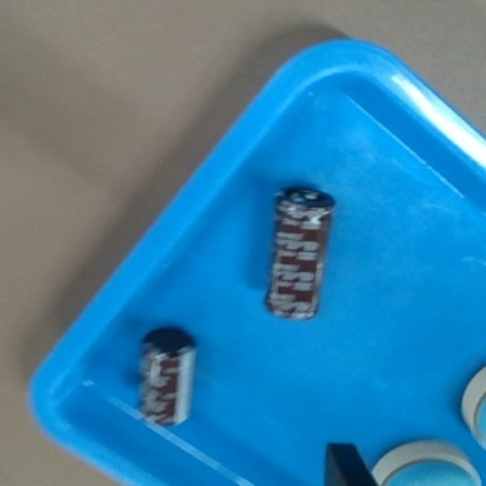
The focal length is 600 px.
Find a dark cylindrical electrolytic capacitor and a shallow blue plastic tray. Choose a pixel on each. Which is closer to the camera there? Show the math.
Dark cylindrical electrolytic capacitor: pixel (302, 211), depth ≈ 27.5 cm
Shallow blue plastic tray: pixel (456, 266), depth ≈ 31.4 cm
Compare the depths: 27.5 < 31.4
Answer: dark cylindrical electrolytic capacitor
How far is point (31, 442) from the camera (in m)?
0.371
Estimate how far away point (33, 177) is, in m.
0.305
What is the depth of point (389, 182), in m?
0.298
